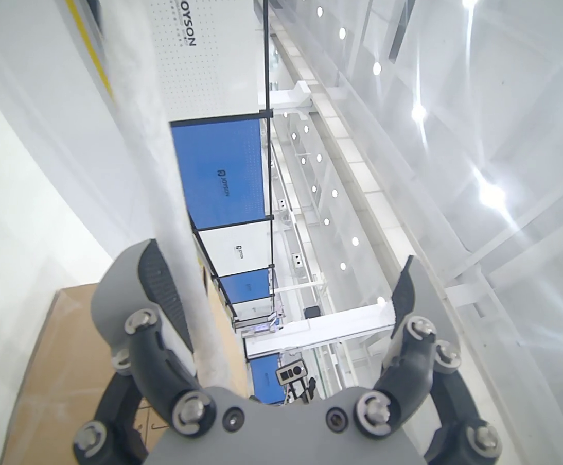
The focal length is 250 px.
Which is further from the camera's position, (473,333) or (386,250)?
(386,250)

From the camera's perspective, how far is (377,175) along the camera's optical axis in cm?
875.5

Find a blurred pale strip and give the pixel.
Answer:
(160,156)

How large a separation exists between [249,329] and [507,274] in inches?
233.67

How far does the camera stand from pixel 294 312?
335.53 inches

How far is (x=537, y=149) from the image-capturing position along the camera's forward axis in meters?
3.70

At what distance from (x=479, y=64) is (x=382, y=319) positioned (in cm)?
612.3

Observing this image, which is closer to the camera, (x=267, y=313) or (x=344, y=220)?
(x=267, y=313)

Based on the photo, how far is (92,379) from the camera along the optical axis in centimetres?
19.8

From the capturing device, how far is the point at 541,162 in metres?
3.66

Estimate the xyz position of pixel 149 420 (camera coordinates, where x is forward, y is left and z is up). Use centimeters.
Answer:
(17.8, 10.3, -14.6)

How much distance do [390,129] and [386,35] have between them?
245.2cm

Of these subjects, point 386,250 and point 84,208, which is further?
point 386,250

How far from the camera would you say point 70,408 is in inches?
7.16

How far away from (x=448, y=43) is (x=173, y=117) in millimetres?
5943

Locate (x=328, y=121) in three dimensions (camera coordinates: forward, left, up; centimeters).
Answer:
(989.8, -186.6, 438.2)

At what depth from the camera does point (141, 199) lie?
2.01 m

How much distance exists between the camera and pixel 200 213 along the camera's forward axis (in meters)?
3.02
